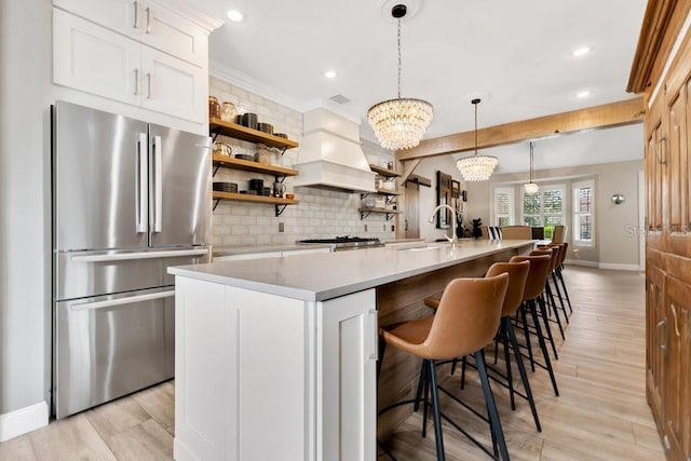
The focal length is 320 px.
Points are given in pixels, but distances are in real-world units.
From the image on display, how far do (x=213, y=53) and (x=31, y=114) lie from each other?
175 centimetres

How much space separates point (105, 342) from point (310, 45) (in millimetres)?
2809

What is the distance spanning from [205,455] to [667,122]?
7.67ft

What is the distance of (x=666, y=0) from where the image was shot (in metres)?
1.24

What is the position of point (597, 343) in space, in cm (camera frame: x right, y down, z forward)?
(231, 104, 294)

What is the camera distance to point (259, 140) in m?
3.50

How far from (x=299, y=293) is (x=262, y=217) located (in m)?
2.96

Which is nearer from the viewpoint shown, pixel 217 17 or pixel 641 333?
pixel 217 17

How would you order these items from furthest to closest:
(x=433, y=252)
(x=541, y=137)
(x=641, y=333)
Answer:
(x=541, y=137) > (x=641, y=333) > (x=433, y=252)

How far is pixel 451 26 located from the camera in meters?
2.63

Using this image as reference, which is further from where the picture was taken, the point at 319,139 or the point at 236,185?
the point at 319,139

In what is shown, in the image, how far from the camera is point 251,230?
359 cm

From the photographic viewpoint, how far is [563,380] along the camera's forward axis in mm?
2246

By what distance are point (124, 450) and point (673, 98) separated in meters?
2.85

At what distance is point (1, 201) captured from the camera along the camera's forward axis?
164 centimetres

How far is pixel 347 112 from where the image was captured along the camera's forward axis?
14.9ft

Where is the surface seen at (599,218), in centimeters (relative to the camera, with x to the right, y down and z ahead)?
(641, -30, 809)

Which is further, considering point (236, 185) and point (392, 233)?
point (392, 233)

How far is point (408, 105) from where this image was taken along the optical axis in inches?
105

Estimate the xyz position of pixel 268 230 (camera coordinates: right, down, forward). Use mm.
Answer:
(-911, 0, 3789)

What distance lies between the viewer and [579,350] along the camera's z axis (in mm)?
2805

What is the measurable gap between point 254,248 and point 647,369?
2.86 m

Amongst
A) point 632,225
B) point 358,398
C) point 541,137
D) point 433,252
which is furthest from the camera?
point 632,225
